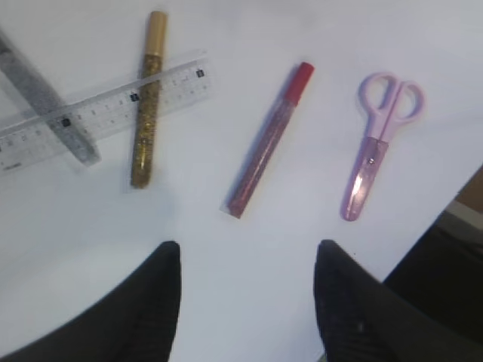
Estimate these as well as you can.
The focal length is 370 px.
Which of the red glue pen at (267, 140) or the silver glue pen at (44, 102) does not have the other one to its right, from the camera's view?
Answer:
the red glue pen
In a left-right mirrored copy of the photo, which side of the silver glue pen at (44, 102) is the red glue pen at (267, 140) on, right or left?
Answer:
left
